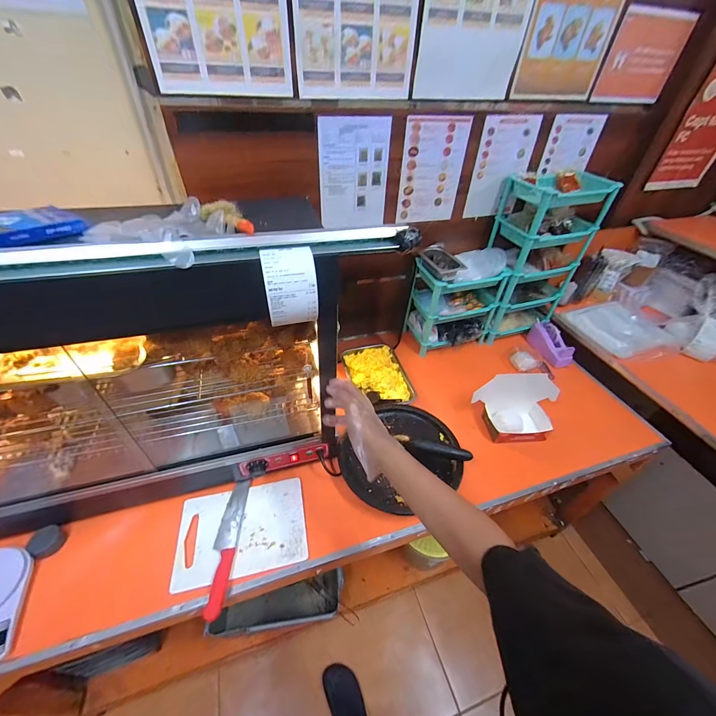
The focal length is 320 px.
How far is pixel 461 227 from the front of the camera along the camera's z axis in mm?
1173

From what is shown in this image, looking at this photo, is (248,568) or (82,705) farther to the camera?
(82,705)

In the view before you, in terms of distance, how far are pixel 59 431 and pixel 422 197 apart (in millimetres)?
1218

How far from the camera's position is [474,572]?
1.533ft

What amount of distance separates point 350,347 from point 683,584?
1.757 metres

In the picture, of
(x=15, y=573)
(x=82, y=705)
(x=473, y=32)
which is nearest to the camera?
(x=15, y=573)

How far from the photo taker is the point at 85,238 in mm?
512

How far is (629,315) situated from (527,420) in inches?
29.83

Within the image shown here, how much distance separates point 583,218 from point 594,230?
0.221 ft

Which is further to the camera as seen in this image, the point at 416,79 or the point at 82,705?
the point at 82,705

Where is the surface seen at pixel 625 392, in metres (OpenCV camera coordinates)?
(0.971, 0.126, 1.159)

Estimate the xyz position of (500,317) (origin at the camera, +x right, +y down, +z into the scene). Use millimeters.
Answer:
(567, -163, 1272)

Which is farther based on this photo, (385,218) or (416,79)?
(385,218)

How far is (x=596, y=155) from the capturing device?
3.945ft

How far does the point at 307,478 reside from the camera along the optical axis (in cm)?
89.7

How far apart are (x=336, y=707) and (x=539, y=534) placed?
3.380 ft

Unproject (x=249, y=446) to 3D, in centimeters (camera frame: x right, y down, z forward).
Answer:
(-29.9, 24.4, 87.9)

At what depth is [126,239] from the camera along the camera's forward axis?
460 millimetres

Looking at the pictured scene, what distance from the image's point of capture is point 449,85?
86.7 cm

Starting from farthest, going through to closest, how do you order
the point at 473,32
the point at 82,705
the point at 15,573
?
the point at 82,705, the point at 473,32, the point at 15,573

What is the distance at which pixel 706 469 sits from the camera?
1.175 meters

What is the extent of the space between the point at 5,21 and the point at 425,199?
1.029 metres

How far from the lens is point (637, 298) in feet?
4.510
